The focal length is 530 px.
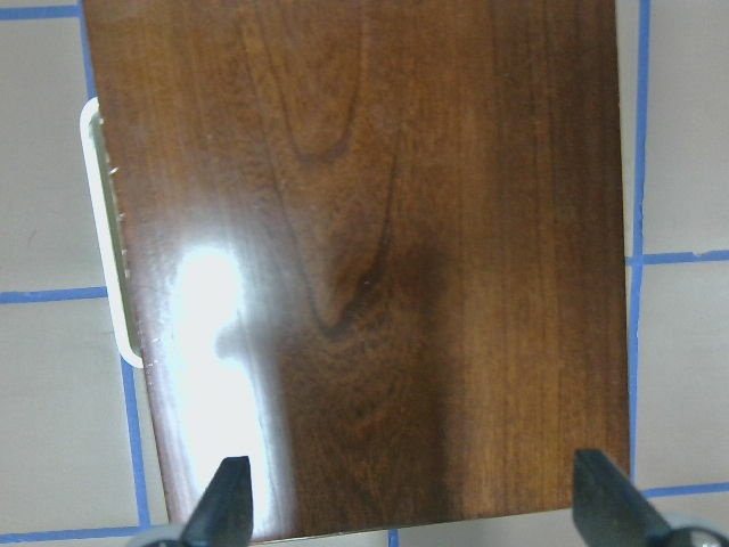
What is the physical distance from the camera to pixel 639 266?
503 mm

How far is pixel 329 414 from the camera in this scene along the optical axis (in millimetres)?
286

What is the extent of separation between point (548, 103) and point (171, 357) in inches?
9.17

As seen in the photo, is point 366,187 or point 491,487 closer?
point 366,187

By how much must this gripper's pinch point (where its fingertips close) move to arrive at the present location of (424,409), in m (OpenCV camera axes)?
(0.019, 0.016, 0.129)

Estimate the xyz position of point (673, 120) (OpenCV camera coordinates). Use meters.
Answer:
(0.282, -0.143, 0.486)

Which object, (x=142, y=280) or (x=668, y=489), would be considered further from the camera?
(x=668, y=489)

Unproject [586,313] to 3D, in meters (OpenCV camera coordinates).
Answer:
(0.118, 0.021, 0.285)

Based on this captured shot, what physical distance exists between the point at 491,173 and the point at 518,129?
0.084 feet

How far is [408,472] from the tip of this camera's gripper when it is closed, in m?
0.145

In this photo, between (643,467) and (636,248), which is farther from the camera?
(643,467)

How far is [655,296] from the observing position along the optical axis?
50.9cm

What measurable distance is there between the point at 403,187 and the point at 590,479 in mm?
171

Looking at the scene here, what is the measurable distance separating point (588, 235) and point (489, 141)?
2.85 inches

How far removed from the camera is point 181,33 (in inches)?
9.99

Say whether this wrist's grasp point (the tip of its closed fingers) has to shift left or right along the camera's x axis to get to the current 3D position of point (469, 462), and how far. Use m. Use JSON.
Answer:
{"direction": "right", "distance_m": 0.045}

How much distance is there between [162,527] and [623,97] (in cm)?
59.6

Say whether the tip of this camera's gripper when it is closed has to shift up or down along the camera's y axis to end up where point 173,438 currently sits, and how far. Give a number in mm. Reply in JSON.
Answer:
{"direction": "down", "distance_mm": 29}

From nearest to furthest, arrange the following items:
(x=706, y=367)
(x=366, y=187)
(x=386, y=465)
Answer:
(x=366, y=187) < (x=386, y=465) < (x=706, y=367)

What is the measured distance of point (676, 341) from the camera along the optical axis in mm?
516

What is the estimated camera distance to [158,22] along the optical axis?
253 mm

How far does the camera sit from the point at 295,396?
28.4cm

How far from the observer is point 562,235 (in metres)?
0.277

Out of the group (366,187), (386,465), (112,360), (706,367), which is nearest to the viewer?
(366,187)

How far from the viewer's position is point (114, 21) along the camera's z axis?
0.824 ft

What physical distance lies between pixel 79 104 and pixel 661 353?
1.926ft

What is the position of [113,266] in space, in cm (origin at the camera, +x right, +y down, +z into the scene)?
(-17.1, -0.6, 35.5)
